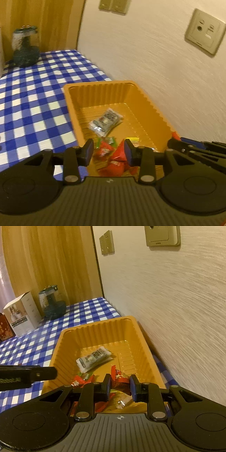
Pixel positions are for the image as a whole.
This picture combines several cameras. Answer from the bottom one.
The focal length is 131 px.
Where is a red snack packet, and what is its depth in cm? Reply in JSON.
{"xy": [121, 380], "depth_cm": 13.6}
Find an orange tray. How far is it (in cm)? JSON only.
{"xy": [65, 346], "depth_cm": 32.9}
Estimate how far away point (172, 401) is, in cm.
7.7
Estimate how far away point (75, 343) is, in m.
0.374
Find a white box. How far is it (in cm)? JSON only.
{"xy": [22, 314], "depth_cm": 48.1}
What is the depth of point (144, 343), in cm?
26.5
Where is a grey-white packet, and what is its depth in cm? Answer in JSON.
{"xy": [94, 359], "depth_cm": 30.9}
